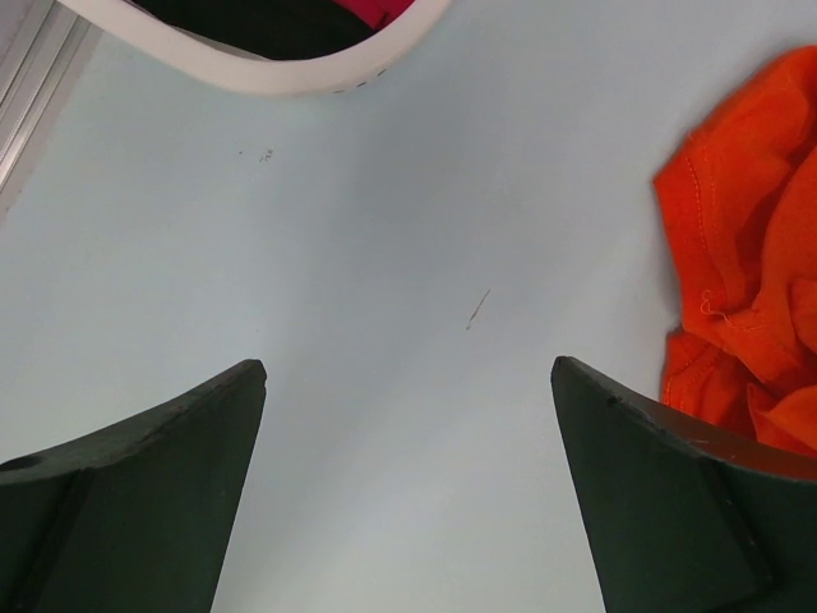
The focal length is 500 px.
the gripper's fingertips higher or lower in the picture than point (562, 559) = higher
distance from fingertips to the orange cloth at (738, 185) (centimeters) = 22
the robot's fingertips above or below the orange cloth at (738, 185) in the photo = below
